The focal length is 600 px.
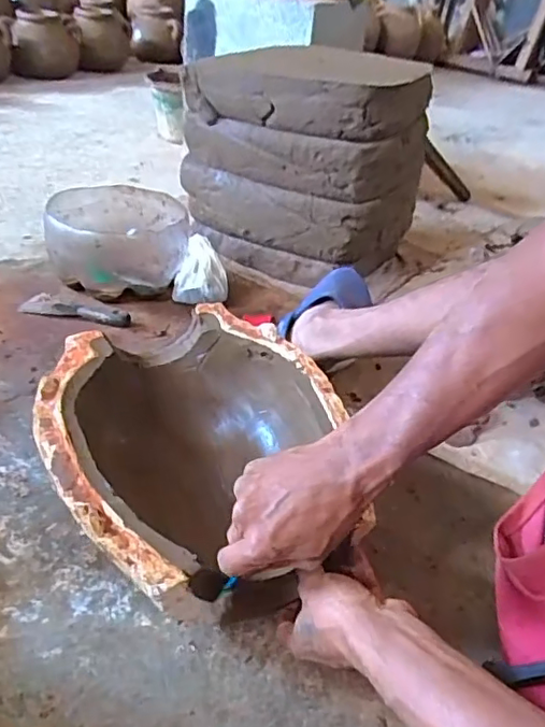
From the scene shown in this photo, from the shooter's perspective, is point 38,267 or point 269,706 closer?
point 269,706

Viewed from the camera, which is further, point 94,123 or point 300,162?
point 94,123

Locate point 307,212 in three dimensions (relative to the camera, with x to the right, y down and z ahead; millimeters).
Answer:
(56, -250, 1084)

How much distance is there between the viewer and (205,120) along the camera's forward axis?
111.6cm

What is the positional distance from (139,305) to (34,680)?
660 mm

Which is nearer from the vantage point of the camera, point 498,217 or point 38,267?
point 38,267

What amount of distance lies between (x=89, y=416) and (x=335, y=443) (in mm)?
287

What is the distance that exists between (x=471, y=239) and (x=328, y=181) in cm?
54.4

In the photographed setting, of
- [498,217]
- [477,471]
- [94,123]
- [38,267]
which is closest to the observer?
[477,471]

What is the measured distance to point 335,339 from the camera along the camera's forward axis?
30.92 inches

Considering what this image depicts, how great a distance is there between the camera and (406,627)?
1.258ft

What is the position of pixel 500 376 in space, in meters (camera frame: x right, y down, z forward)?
(0.154, 0.012, 0.424)

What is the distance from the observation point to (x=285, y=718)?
0.473 m

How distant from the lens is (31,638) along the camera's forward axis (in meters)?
0.503

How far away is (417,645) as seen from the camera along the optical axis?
1.189 ft

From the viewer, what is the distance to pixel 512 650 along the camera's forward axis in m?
0.423

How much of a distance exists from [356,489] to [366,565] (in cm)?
11.2

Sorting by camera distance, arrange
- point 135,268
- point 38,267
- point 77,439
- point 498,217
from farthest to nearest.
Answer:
point 498,217, point 38,267, point 135,268, point 77,439

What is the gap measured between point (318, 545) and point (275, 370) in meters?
0.269

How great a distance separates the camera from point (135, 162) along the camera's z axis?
1714 millimetres

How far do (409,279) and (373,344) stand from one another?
51.4cm

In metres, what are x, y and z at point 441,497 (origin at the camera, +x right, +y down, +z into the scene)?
(0.198, 0.163, 0.714)

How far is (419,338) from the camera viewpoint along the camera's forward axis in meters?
0.715
